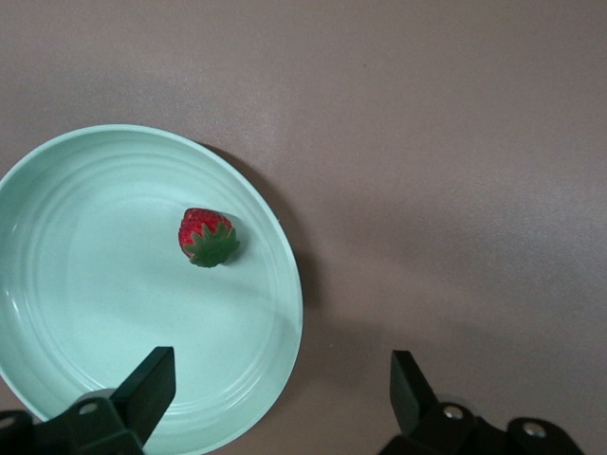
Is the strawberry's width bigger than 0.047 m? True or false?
false

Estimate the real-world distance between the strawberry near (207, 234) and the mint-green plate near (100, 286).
about 0.096 m

